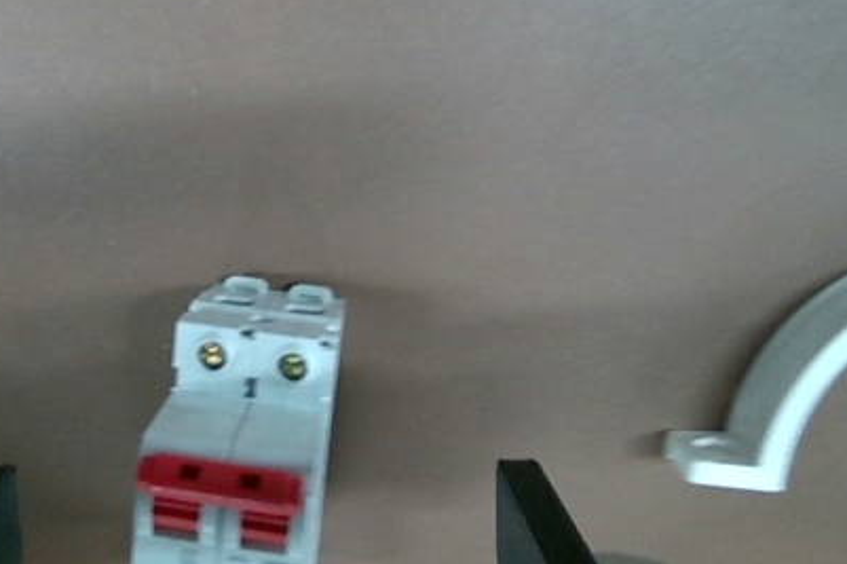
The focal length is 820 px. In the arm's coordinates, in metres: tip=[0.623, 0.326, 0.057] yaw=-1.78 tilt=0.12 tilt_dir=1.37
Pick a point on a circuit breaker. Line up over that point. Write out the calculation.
Circuit breaker: at (246, 400)
Going straight down, the gripper lands at: (257, 478)
Gap right in the picture ≈ -0.005 m
Gap up in the picture ≈ 0.009 m
Picture right, in the arm's axes = (cos(yaw), sin(yaw)) = (cos(-1.78), sin(-1.78)) = (-0.208, -0.978)
Picture up, in the arm's axes = (-sin(yaw), cos(yaw)) = (0.978, -0.208)
Move = gap right × picture right + gap up × picture up = -0.005 × (-0.208, -0.978) + 0.009 × (0.978, -0.208) = (0.010, 0.003) m
New position = tip + move = (0.623, 0.326) + (0.010, 0.003) = (0.633, 0.329) m
Length of the move = √(0.010² + 0.003²) = 0.010 m
Lined up to begin with (within 0.02 m)? 0.010 < 0.02, so yes
